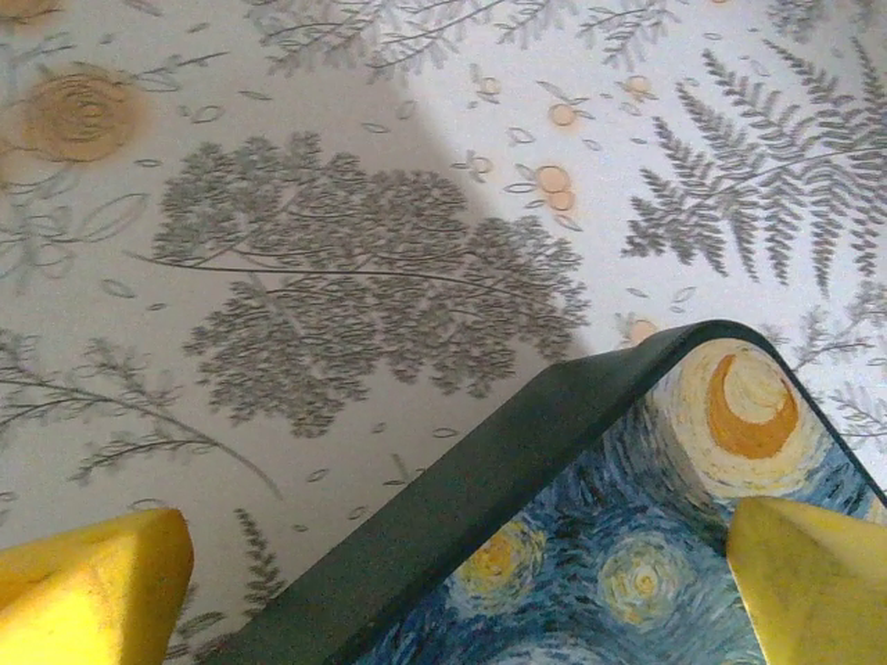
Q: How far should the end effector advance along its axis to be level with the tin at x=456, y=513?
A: 0.5 cm.
